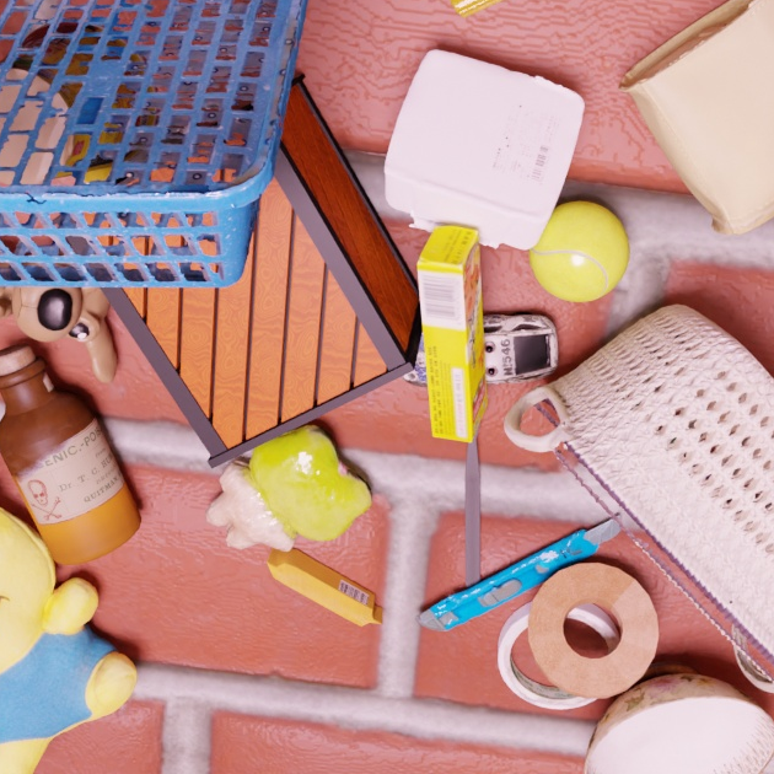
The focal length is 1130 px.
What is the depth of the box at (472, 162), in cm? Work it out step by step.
Edges: (394, 126), (566, 176)
True span ≈ 11.4 cm
Apparent span = √((566 − 394)² + (176 − 126)²) = 179 px
Distance from the camera = focal length × true span ÷ apparent span = 1130 × 11.4 ÷ 179 = 72.0 cm
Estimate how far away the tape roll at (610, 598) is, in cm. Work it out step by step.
Edges: (594, 561), (594, 698)
True span ≈ 10.0 cm
Apparent span = 698 − 561 = 137 px
Distance from the camera = focal length × true span ÷ apparent span = 1130 × 10.0 ÷ 137 = 82.5 cm
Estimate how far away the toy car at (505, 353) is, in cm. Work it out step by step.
Edges: (418, 349), (558, 347)
True span ≈ 9.6 cm
Apparent span = √((558 − 418)² + (349 − 347)²) = 140 px
Distance from the camera = focal length × true span ÷ apparent span = 1130 × 9.6 ÷ 140 = 77.5 cm
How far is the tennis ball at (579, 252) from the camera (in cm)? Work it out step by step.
Edges: (579, 200), (579, 303)
True span ≈ 6.7 cm
Apparent span = 303 − 200 = 103 px
Distance from the camera = focal length × true span ÷ apparent span = 1130 × 6.7 ÷ 103 = 73.5 cm
